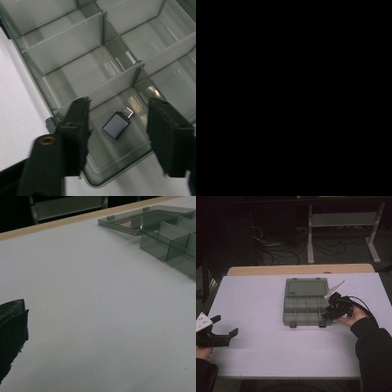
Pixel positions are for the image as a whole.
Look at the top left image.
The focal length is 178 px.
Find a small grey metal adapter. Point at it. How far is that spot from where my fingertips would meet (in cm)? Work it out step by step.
Where the fingertips would meet: pixel (115, 108), depth ~ 11.2 cm
Small grey metal adapter: pixel (116, 122), depth ~ 14.0 cm
Ahead = object depth - fingertip depth = 14.0 - 11.2 = 2.8 cm
Right of the fingertips ~ 0.3 cm
Down from the fingertips ~ 1.3 cm
Total distance = sqrt(ahead**2 + right**2 + down**2) = sqrt(2.8**2 + 0.3**2 + 1.3**2) = 3.1 cm
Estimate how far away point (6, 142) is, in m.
0.14
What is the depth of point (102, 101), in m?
0.15
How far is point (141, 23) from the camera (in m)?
0.17
